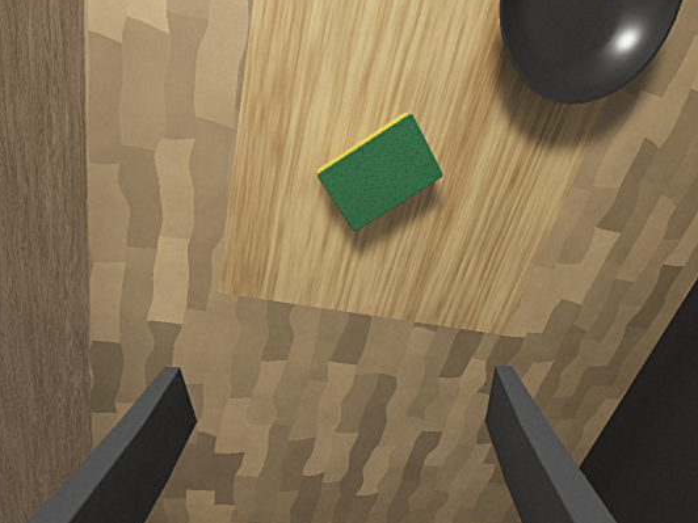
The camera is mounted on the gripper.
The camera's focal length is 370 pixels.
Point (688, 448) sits 49.2 centimeters from the camera.
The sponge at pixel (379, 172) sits 34.9 centimeters from the camera.
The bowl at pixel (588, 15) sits 33.5 centimeters from the camera.
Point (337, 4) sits 31.7 centimeters from the camera.
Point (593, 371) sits 52.0 centimeters from the camera.
